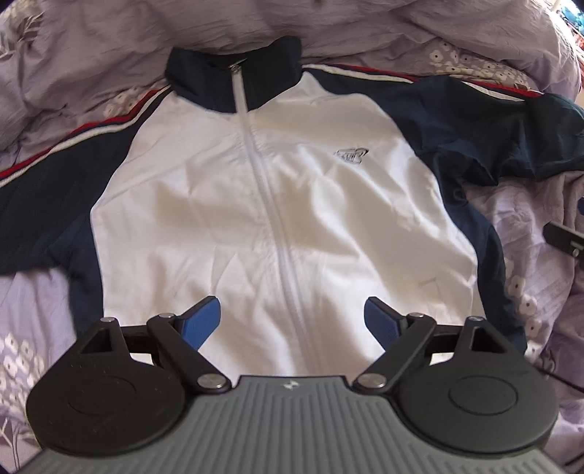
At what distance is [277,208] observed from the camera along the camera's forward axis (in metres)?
0.256

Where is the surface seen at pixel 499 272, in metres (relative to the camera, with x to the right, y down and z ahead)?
(0.208, 0.031, 0.218)

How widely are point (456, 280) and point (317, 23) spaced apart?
0.354m

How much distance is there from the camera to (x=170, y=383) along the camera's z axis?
5.7cm

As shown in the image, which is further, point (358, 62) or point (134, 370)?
point (358, 62)

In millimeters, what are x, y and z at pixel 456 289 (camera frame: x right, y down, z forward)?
(154, 46, 226)

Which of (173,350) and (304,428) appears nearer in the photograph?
(304,428)

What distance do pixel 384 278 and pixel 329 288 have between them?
0.177 feet

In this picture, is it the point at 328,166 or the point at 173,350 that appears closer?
the point at 173,350

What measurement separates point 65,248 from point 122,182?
0.349 ft

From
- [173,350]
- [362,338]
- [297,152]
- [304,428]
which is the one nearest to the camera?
[304,428]

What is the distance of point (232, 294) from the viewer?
231mm

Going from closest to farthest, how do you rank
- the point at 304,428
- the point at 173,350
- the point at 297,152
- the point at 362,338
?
the point at 304,428, the point at 173,350, the point at 362,338, the point at 297,152

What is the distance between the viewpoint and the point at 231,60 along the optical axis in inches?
12.15

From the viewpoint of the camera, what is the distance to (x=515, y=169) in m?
0.262

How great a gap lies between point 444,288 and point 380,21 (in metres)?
0.383

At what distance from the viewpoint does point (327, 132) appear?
0.295 metres

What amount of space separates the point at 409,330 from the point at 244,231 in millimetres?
191

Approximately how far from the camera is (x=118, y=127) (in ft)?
0.943

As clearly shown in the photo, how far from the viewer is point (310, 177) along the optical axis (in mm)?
263

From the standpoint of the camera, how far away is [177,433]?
0.041 m

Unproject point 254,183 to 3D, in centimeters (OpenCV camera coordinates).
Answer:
(-4.0, -5.8, 26.7)

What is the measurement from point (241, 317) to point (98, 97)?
387 millimetres
